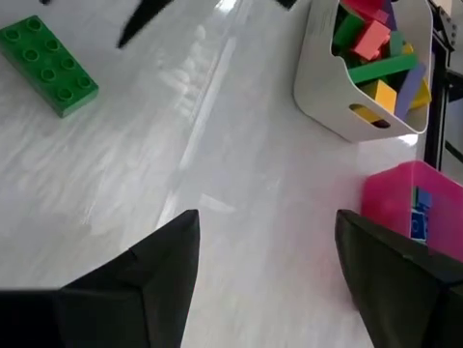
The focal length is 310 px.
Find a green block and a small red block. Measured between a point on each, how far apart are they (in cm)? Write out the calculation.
Green block: at (28, 43), depth ≈ 21.2 cm
Small red block: at (373, 39), depth ≈ 30.2 cm
Gap across the image ≈ 27.9 cm
Depth gap = 30.2 − 21.2 = 9.0 cm
Straight-line distance = √(gap across the image² + depth gap²) = √(27.9² + 9.0²) = 29.3 cm
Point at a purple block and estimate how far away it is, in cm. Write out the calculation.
Position in the image: (412, 82)
Edges: (396, 115), (421, 64)
Size in the image = √((421 − 396)² + (115 − 64)²) = 57 px
Real size ≈ 6.1 cm
Distance = focal length × real size ÷ size in the image = 310 × 6.1 ÷ 57 = 33.2 cm
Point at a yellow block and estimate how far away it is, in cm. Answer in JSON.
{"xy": [422, 100], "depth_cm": 34.7}
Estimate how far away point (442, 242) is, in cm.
40.2
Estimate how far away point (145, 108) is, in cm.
26.9
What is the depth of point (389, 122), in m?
0.327
